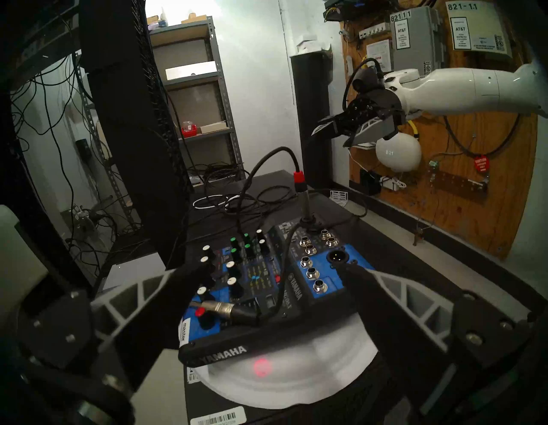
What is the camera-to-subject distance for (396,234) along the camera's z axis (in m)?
1.31

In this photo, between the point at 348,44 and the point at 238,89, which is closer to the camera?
the point at 348,44

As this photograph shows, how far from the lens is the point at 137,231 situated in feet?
4.34

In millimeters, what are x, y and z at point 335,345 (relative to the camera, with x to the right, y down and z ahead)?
(60, 127, 183)

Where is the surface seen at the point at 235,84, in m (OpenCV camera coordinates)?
(-0.308, -1.041, 1.631)

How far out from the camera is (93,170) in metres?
1.46

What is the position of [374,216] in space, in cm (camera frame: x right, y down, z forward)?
(76.9, 4.2, 153.8)

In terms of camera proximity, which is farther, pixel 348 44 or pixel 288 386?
pixel 348 44

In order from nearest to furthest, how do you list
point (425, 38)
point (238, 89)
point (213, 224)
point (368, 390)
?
1. point (368, 390)
2. point (213, 224)
3. point (425, 38)
4. point (238, 89)

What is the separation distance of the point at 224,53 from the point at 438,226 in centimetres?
194.7

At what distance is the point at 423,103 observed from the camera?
0.34m

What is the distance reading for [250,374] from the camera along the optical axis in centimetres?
17.1

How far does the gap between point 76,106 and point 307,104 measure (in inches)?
71.62

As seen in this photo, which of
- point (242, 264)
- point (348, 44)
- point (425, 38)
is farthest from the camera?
point (348, 44)

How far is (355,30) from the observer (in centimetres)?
113.0

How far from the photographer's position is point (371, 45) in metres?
1.04

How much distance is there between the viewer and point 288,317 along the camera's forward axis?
17.3cm

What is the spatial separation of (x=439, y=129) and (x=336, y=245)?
1.12m

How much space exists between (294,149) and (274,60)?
799 mm

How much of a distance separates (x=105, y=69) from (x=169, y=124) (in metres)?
0.33

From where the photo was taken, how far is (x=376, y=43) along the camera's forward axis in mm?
1004

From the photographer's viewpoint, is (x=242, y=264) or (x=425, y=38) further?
(x=425, y=38)

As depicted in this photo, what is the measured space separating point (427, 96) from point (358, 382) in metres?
0.45
